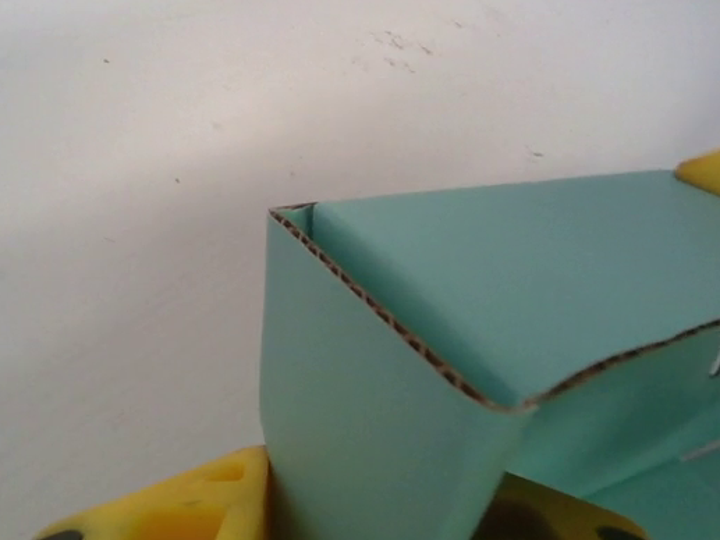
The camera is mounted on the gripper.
(1) Distance of the spot at (414, 170) relative to the spot at (311, 361) in centimetres? Just the number.
Solution: 14.7
(2) Distance of the spot at (10, 343) relative to the spot at (17, 124) in centimetres? Just the number.
Solution: 6.9
(3) Distance of the spot at (591, 224) relative to the spot at (717, 508) in centimetres? Just the number.
Solution: 14.3
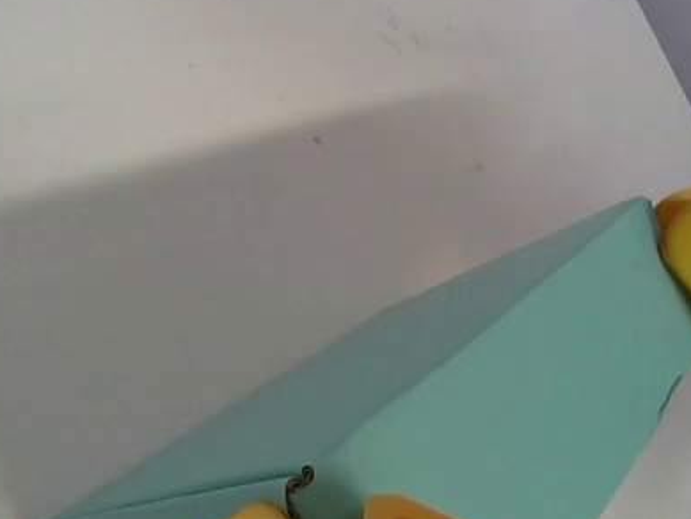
(4) Distance of the spot at (391, 116) relative to the spot at (25, 416) in centimetres? Just the number.
Solution: 18.9
(5) Distance of the spot at (267, 137) relative to the spot at (274, 359) in centimetres? Just the number.
Solution: 7.9
(6) Distance of the spot at (79, 57) relative to the spot at (482, 45) in centimetres? Just the number.
Solution: 22.4
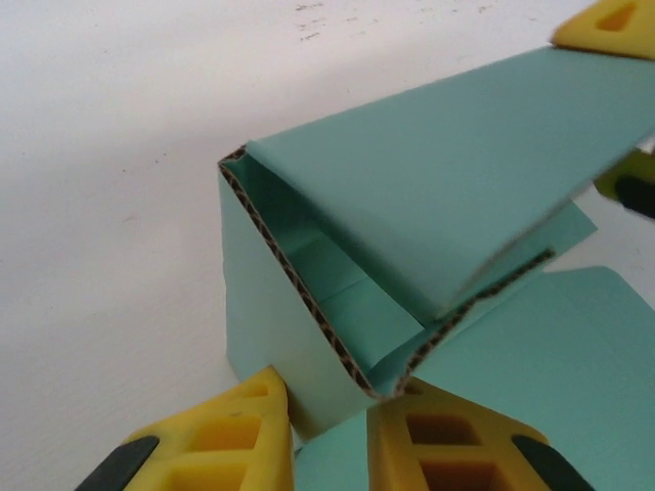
(7) Distance of the spot at (82, 218) relative to the spot at (63, 165) in centimetres? Just the number.
Solution: 2.8
(8) Distance of the spot at (561, 146) relative to the spot at (92, 43) in centimetres? Just the number.
Solution: 22.6
(9) Distance of the spot at (646, 312) relative to the spot at (577, 114) in centimetres? Just the number.
Solution: 17.6
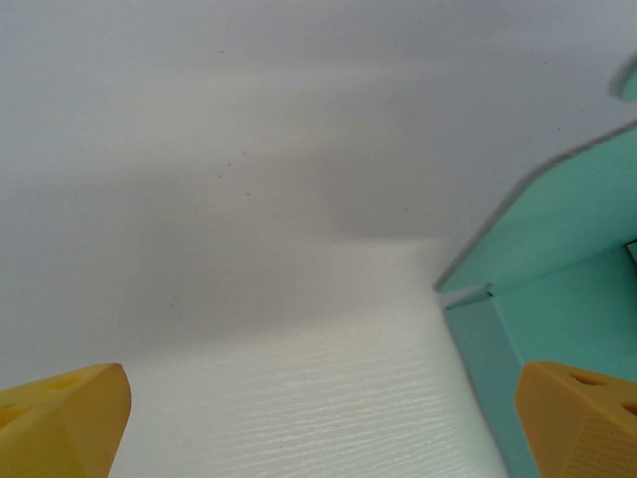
(10) Distance of the spot at (469, 149) relative to the spot at (235, 260) in centimetres? Just the number.
Solution: 15.8
(11) Distance of the spot at (82, 313) relative to the spot at (37, 404) in centimetres? Just the number.
Solution: 11.9
(12) Distance of the spot at (108, 238) relative to the spot at (149, 106) in centimetres? Just the number.
Solution: 7.6
